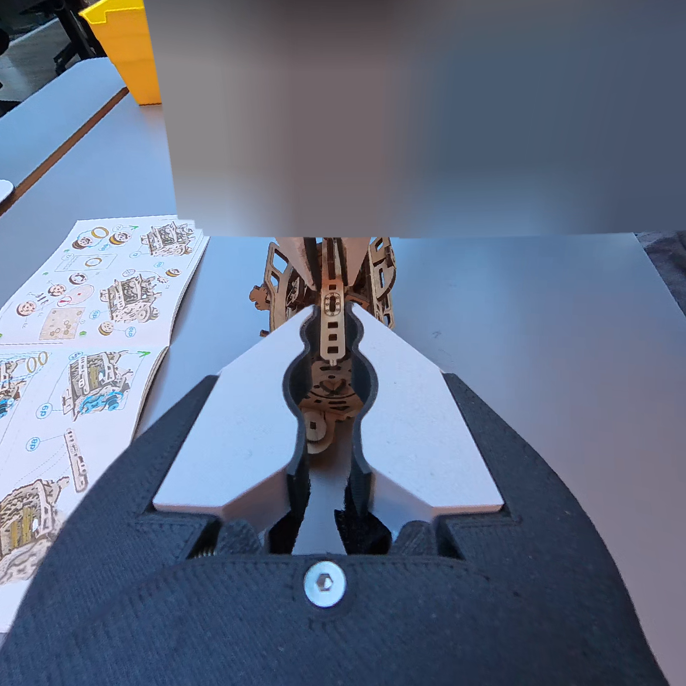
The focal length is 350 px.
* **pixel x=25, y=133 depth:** 46.8 cm.
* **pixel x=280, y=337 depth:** 11.1 cm.
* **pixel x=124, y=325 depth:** 24.8 cm.
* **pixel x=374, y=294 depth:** 16.2 cm.
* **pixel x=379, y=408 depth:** 8.5 cm.
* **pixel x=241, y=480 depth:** 6.8 cm.
